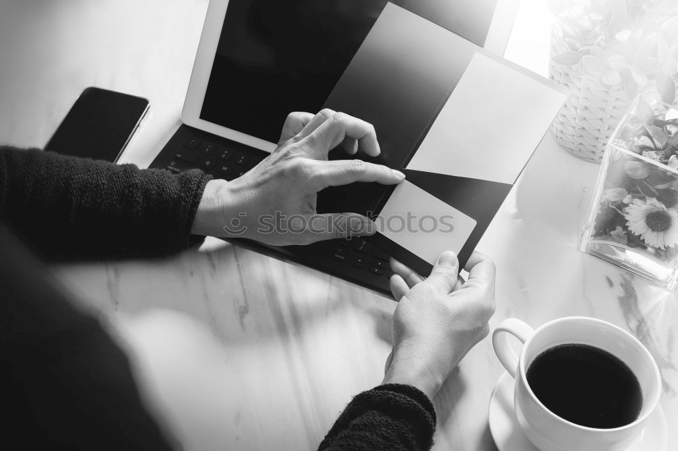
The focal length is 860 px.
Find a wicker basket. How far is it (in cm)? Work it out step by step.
Location: (588, 105)
Edge pixels: (556, 22), (601, 160)
Size in the image = sqrt((601 - 556)^2 + (160 - 22)^2) = 145 px
True size: about 13.7 cm
Depth = focal length * true size / size in the image = 860 * 13.7 / 145 = 81.3 cm
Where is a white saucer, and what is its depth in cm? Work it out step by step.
Location: (521, 443)
Edge pixels: (488, 416), (667, 437)
Size in the image = sqrt((667 - 488)^2 + (437 - 416)^2) = 180 px
True size: about 14.8 cm
Depth = focal length * true size / size in the image = 860 * 14.8 / 180 = 70.7 cm
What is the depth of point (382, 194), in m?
0.790
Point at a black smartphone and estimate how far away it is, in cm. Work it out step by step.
Location: (99, 124)
Edge pixels: (47, 150), (146, 100)
Size in the image = sqrt((146 - 47)^2 + (150 - 100)^2) = 111 px
True size: about 11.5 cm
Depth = focal length * true size / size in the image = 860 * 11.5 / 111 = 89.1 cm
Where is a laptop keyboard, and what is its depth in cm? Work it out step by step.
Location: (244, 163)
Edge pixels: (173, 139), (390, 275)
Size in the image = sqrt((390 - 173)^2 + (275 - 139)^2) = 256 px
True size: about 25.8 cm
Depth = focal length * true size / size in the image = 860 * 25.8 / 256 = 86.7 cm
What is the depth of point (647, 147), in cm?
75.8
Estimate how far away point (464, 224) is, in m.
0.774
